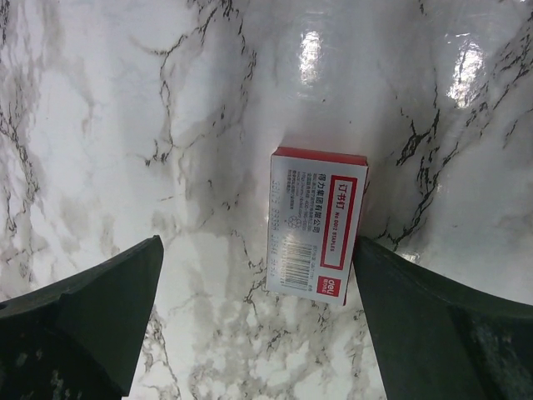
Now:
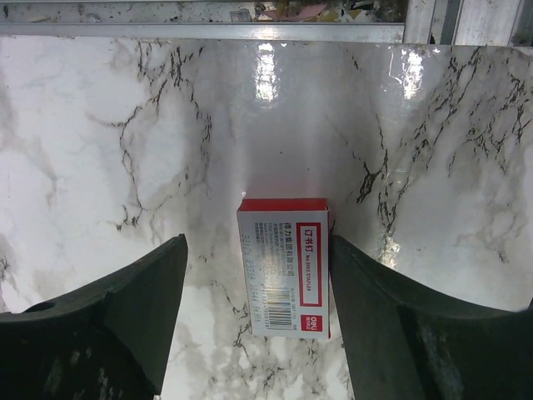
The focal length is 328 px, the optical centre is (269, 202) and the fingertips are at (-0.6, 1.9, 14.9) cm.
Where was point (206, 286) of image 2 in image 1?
[225, 235]
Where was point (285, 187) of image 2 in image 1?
[323, 138]
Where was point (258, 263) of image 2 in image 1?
[284, 214]
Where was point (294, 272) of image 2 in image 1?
[320, 228]
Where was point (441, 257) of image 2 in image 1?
[478, 238]
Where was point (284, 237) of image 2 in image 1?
[316, 190]
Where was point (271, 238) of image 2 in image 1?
[302, 189]
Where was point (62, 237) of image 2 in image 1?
[92, 165]
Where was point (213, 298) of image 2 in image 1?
[230, 249]
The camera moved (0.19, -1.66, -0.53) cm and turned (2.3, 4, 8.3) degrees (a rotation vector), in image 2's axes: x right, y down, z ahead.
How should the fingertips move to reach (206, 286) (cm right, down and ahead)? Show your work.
In image 1: (225, 235)
Lens distortion: small
With the camera's turn undone = (225, 235) rotated by (-2.3, -4, -8.3) degrees = (208, 257)
Shift in y = 257 - 286 = -29 px
Pixels from centre = 257 - 202 = 55 px
Depth = (focal length * move down - pixels from centre * move ahead) / shift = (328 * (-1.66) - 55 * (-0.53)) / (-29) = (-544.48 - (-29.15)) / (-29) = -515.33 / (-29) = 17.8 cm
Right of the camera = (x - centre x) * depth / focal length = (206 - 269) * 17.8 / 328 = -3.4 cm
Down from the camera = (y - centre y) * depth / focal length = (286 - 202) * 17.8 / 328 = 4.6 cm
From the fingertips = (right, down, depth) - fingertips = (-3.4, 4.6, 17.8) - (-0.6, 1.9, 14.9) = (-2.8, 2.7, 2.9) cm
Between the fingers? no
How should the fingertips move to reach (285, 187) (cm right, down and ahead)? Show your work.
In image 1: (323, 138)
Lens distortion: small
With the camera's turn undone = (323, 138) rotated by (-2.3, -4, -8.3) degrees = (291, 147)
Shift in y = 147 - 187 = -40 px
Pixels from centre = 147 - 202 = -55 px
Depth = (focal length * move down - pixels from centre * move ahead) / shift = (328 * (-1.66) - (-55) * (-0.53)) / (-40) = (-544.48 - 29.15) / (-40) = -573.63 / (-40) = 14.3 cm
Right of the camera = (x - centre x) * depth / focal length = (285 - 269) * 14.3 / 328 = 0.7 cm
Down from the camera = (y - centre y) * depth / focal length = (187 - 202) * 14.3 / 328 = -0.7 cm
From the fingertips = (right, down, depth) - fingertips = (0.7, -0.7, 14.3) - (-0.6, 1.9, 14.9) = (1.3, -2.6, -0.6) cm
Between the fingers? no
